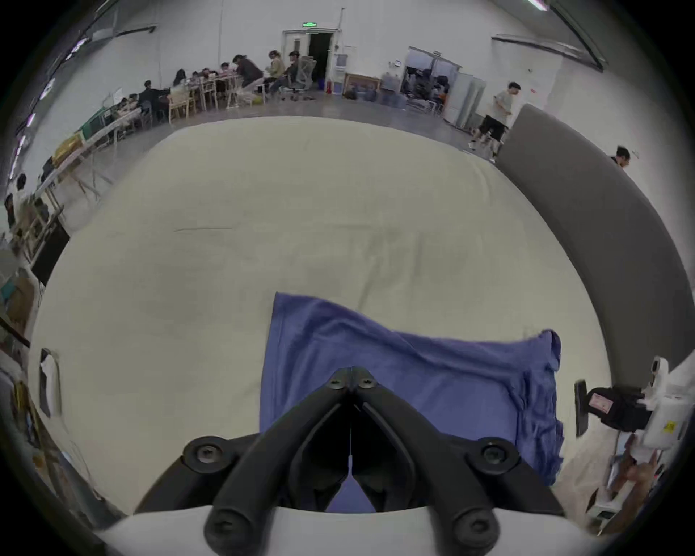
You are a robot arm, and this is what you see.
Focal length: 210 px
The point at (186,172) has a depth from the camera of 43.7 cm.
Comparing the point at (333,193) with the point at (258,380), the nearer to the camera is the point at (258,380).
The distance from the camera to the point at (228,420) is 17.8 cm.
Of the point at (389,256) and the point at (453,164), the more remote from the camera is the point at (453,164).
distance from the point at (453,164) to the point at (186,172) is roughly 98.6 cm
Along the camera's viewing axis, the point at (281,302) is 27.3 cm out.
